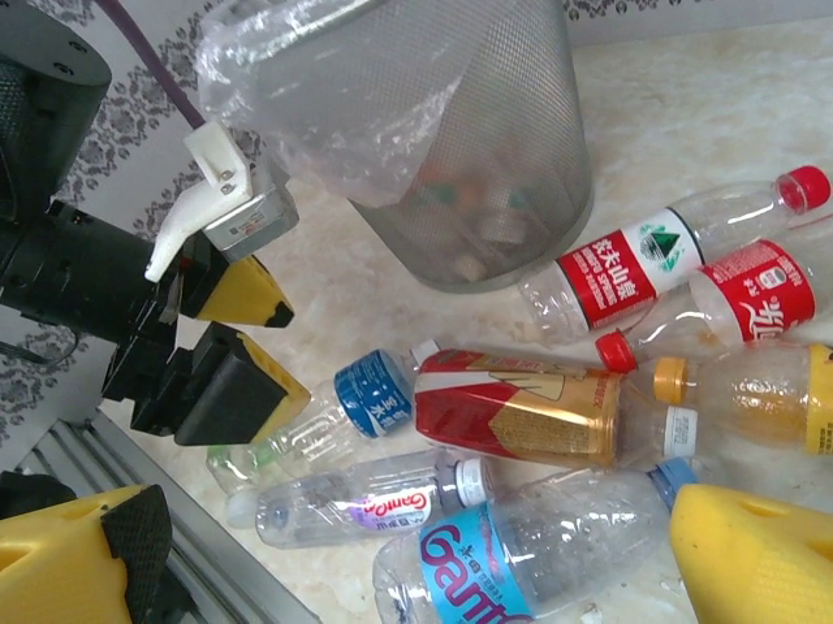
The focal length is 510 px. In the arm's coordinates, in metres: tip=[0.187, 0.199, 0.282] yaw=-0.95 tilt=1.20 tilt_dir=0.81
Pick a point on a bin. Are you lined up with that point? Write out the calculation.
Bin: pixel (443, 130)
Going straight down, the gripper lands: below the picture
Gap right in the picture ≈ -0.020 m
Gap up in the picture ≈ 0.285 m
Picture right, in the arm's axes = (cos(yaw), sin(yaw)) = (cos(-0.95), sin(-0.95)) = (0.582, -0.813)
Picture up, in the arm's axes = (-sin(yaw), cos(yaw)) = (0.813, 0.582)
Move = gap right × picture right + gap up × picture up = -0.020 × (0.582, -0.813) + 0.285 × (0.813, 0.582) = (0.220, 0.182) m
Goal = tip + move = (0.187, 0.199) + (0.220, 0.182) = (0.407, 0.381) m
Distance to move = √(0.220² + 0.182²) = 0.286 m
Lined up (within 0.02 m)? 0.286 ≥ 0.02, so no
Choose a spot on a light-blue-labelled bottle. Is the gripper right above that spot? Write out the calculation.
Light-blue-labelled bottle: pixel (521, 560)
Going straight down, the gripper lands: below the picture
Gap right in the picture ≈ -0.038 m
Gap up in the picture ≈ 0.045 m
Picture right, in the arm's axes = (cos(yaw), sin(yaw)) = (cos(-0.95), sin(-0.95)) = (0.582, -0.813)
Picture up, in the arm's axes = (-sin(yaw), cos(yaw)) = (0.813, 0.582)
Move = gap right × picture right + gap up × picture up = -0.038 × (0.582, -0.813) + 0.045 × (0.813, 0.582) = (0.014, 0.057) m
Goal = tip + move = (0.187, 0.199) + (0.014, 0.057) = (0.201, 0.256) m
Distance to move = √(0.014² + 0.057²) = 0.059 m
Lined up (within 0.02 m)? 0.059 ≥ 0.02, so no
